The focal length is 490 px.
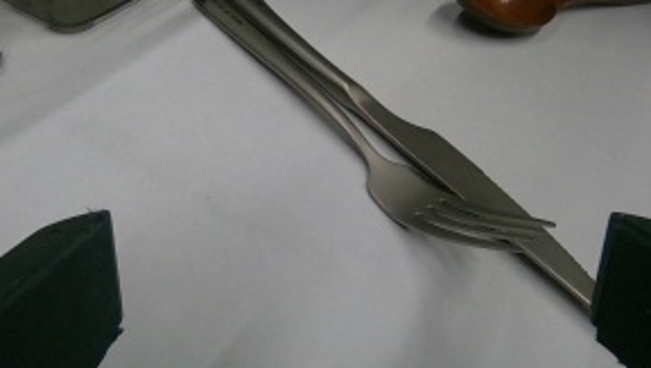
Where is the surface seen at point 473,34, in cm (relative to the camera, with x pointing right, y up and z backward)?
(7.6, 7.7, -25.7)

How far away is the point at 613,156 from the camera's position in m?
0.208

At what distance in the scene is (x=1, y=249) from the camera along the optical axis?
0.446 ft

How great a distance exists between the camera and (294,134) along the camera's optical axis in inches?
7.35

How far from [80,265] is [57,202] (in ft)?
0.298

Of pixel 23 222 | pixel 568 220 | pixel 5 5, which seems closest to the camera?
pixel 23 222

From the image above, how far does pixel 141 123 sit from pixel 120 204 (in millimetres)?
38

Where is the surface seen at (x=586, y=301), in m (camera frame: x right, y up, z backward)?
(0.080, -0.036, -0.150)

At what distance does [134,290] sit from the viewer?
5.31 inches

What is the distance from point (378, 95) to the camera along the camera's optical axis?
0.210m

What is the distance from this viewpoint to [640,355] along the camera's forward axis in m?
0.078

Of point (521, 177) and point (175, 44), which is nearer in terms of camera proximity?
point (521, 177)

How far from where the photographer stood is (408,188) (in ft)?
0.565

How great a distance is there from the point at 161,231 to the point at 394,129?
0.094m

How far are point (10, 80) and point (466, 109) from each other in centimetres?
18.3

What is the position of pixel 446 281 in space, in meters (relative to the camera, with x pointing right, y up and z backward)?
(0.038, -0.030, -0.153)

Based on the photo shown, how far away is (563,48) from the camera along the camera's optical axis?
26.2cm

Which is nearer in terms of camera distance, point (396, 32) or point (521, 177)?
point (521, 177)

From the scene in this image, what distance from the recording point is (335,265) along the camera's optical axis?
151mm

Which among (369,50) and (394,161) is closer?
(394,161)

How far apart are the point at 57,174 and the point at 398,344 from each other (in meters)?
0.119

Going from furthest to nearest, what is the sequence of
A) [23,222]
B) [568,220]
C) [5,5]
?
[5,5] → [568,220] → [23,222]

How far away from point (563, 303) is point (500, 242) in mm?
27
